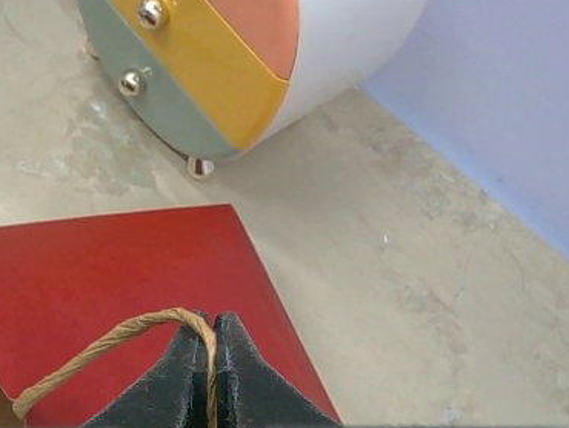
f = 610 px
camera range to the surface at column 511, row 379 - 58.5 cm
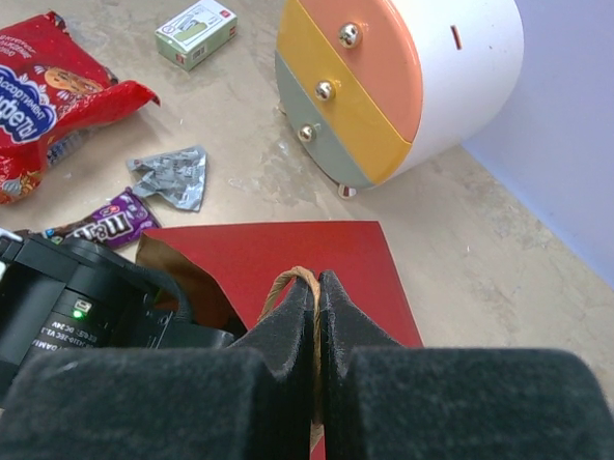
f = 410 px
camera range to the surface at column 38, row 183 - 43.0 cm
